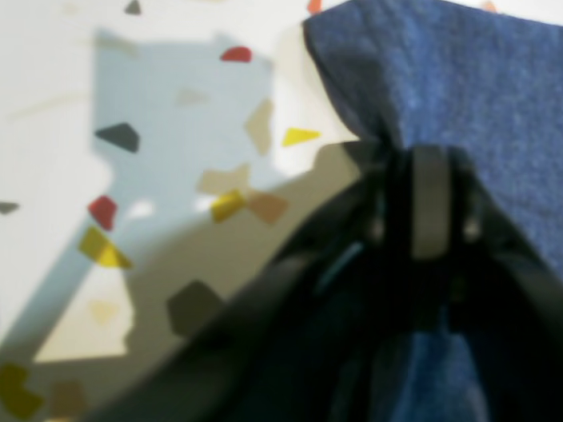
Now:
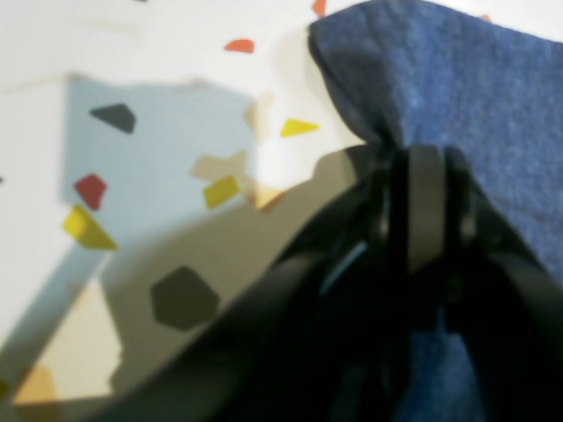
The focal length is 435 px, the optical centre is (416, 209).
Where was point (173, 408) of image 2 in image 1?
on the gripper
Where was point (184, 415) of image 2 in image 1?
on the gripper
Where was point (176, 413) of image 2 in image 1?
on the gripper
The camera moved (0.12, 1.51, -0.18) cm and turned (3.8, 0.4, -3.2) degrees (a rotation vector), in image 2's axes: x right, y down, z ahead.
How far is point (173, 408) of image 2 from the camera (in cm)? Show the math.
Match in image 1: it moves with the camera, so can't triangulate
Depth by eye: about 5.3 cm
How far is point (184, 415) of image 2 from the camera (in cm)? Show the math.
Match in image 1: it moves with the camera, so can't triangulate
Depth by eye: about 5.2 cm
